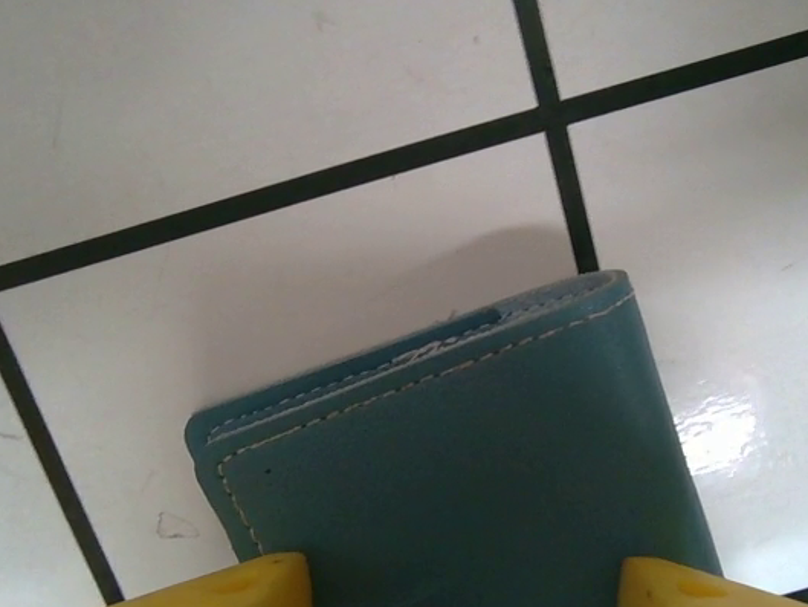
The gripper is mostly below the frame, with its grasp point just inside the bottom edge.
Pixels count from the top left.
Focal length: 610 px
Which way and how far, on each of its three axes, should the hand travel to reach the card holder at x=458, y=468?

left 0.0 inches, up 0.7 inches, forward 0.2 inches

